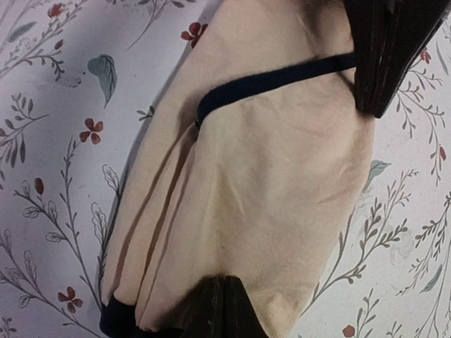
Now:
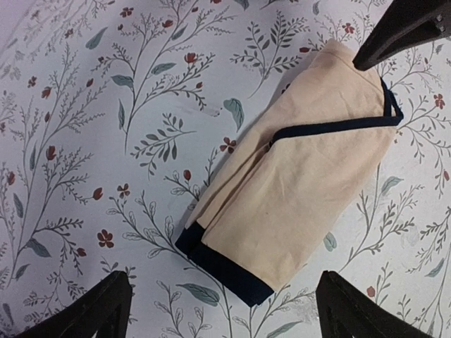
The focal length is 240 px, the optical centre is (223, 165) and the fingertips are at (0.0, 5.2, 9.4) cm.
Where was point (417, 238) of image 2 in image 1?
[411, 246]
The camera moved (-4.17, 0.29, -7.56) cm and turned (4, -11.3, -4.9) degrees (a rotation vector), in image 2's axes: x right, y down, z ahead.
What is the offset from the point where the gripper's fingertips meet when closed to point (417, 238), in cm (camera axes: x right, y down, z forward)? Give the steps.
In image 1: (411, 246)
Lens distortion: too large to triangulate
Depth ~ 15.8 cm
Right of the camera ~ 17.1 cm
Down from the camera ~ 6.4 cm
Offset = (right, down, depth) - fingertips = (17.1, 6.4, 15.8) - (0.0, 5.2, 9.4) = (17.1, 1.2, 6.4) cm
Between the fingers? no
